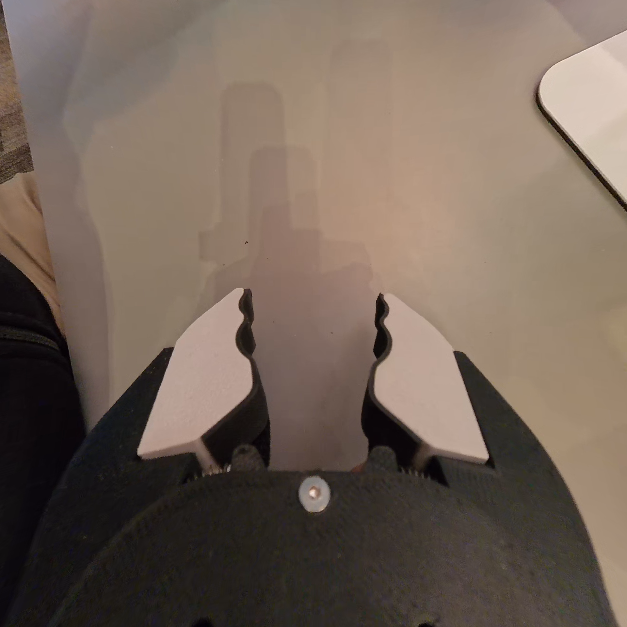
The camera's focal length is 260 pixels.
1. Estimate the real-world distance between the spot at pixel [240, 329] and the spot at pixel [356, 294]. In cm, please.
I'd say 9.4 centimeters.
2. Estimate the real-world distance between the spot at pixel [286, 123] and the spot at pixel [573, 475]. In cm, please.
I'd say 28.8 centimeters.
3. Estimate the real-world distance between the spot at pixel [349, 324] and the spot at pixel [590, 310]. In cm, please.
I'd say 14.0 centimeters.
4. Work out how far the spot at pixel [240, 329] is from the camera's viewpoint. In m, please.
The camera is 0.096 meters from the spot at pixel [240, 329].
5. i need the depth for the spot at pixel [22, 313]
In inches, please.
Roughly 6.8 inches.
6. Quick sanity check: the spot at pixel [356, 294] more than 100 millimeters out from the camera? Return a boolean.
True
